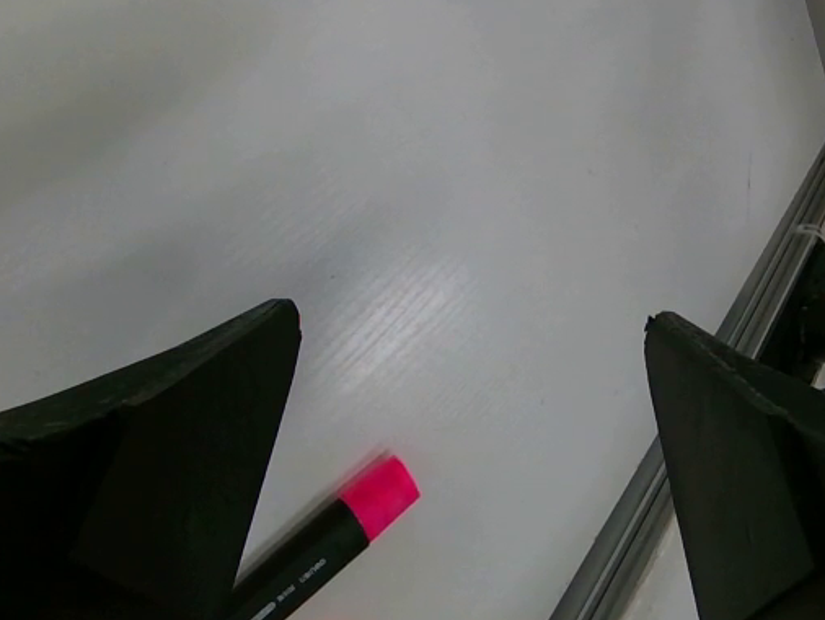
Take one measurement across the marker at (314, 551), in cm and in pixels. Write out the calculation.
Physical size ~ 2.4 cm
Endpoints: (297, 533), (334, 573)
Apparent size = sqrt((334 - 297)**2 + (573 - 533)**2) = 54 px
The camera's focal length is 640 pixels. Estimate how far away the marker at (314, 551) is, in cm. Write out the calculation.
Depth = focal length * physical size / apparent size = 640 * 2.4 / 54 = 28.4 cm
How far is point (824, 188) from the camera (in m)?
0.701
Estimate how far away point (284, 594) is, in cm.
26.1
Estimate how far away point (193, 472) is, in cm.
10.1
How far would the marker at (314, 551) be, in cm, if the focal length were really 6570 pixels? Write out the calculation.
Depth = focal length * physical size / apparent size = 6570 * 2.4 / 54 = 292.0 cm
